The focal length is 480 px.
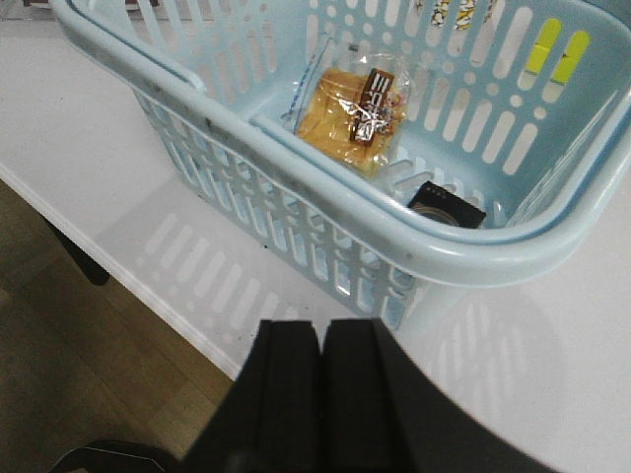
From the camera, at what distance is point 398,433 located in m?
0.07

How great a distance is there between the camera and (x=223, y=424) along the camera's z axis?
0.08 meters

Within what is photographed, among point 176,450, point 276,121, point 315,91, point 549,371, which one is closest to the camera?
point 549,371

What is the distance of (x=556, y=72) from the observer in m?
0.32

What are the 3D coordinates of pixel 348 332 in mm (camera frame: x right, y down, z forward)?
(8, 24, 108)

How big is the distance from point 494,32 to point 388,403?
31.8cm

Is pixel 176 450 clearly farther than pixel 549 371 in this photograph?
Yes

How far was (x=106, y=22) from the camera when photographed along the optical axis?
264 millimetres

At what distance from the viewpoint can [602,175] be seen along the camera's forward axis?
20.0 centimetres

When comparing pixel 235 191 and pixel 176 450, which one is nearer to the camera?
pixel 235 191

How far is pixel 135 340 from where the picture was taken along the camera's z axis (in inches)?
47.37

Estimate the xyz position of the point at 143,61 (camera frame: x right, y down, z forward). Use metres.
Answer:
(-0.082, -0.080, 0.239)

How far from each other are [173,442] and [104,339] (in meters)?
0.31

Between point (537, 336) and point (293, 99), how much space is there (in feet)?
0.98

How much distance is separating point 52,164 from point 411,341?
1.153ft

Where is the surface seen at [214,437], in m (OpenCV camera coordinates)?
(-0.015, 0.032, 0.074)

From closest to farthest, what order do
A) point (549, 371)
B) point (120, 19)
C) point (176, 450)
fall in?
point (120, 19)
point (549, 371)
point (176, 450)

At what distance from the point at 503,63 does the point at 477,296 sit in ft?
0.56

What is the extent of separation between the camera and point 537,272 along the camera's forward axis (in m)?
0.19

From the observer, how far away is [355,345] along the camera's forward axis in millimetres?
103

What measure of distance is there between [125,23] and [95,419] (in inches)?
40.93

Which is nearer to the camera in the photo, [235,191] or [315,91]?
[235,191]

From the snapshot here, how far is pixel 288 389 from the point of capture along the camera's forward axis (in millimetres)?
87
